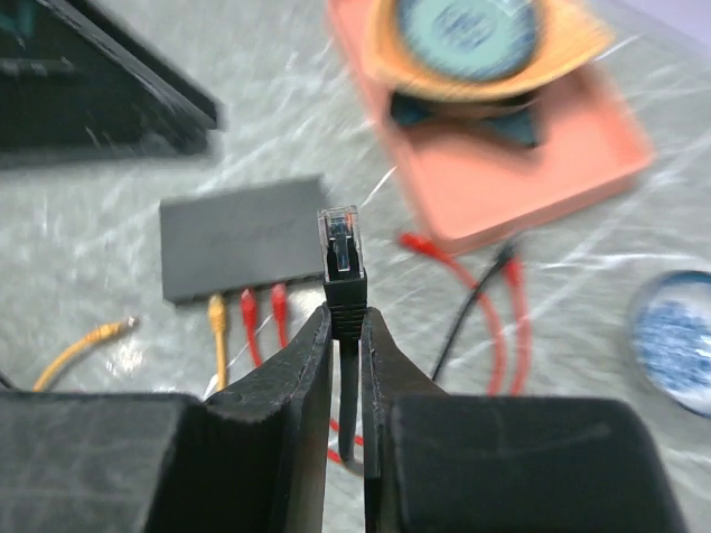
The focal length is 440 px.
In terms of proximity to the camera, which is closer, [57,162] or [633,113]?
[57,162]

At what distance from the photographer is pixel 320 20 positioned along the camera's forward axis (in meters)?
0.526

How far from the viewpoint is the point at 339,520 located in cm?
35.4

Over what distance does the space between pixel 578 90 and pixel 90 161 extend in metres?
0.496

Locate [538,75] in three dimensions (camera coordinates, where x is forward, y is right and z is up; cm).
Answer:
(40.6, 17.1, 17.9)

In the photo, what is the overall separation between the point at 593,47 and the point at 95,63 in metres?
0.430

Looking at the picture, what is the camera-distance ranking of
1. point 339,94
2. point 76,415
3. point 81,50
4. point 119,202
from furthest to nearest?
point 339,94 > point 119,202 > point 81,50 > point 76,415

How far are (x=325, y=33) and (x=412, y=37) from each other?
0.137 meters

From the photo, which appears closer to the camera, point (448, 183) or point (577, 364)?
point (577, 364)

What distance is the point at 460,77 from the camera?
421 millimetres

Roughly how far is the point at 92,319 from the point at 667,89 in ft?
2.151

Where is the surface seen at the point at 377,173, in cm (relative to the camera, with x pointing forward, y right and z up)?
(45.9, 2.3, 9.8)

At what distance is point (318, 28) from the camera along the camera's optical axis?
523mm

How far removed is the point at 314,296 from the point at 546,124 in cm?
30.0

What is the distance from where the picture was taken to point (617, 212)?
43.9 centimetres

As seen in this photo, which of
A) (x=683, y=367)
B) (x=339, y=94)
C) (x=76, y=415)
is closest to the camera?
(x=76, y=415)

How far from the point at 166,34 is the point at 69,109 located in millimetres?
501

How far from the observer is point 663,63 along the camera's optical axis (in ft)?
1.629

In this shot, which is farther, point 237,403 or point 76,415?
point 237,403

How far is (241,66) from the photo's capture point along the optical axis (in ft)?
1.664

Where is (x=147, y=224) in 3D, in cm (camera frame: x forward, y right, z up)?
(44.7, -21.1, 4.3)

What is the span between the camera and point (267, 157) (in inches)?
18.42

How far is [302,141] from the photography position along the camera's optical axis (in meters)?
0.473
